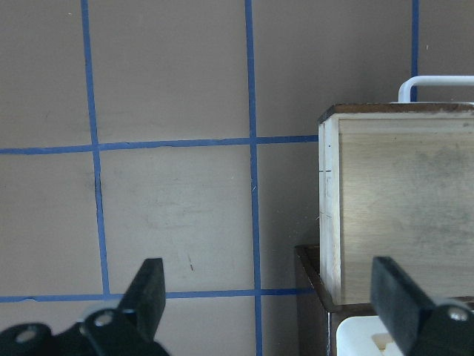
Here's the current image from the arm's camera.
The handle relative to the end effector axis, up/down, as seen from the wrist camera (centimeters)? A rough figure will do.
Just 10 cm up.

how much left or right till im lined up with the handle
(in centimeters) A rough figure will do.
For the handle: 18 cm right.

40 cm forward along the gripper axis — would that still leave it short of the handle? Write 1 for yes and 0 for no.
0

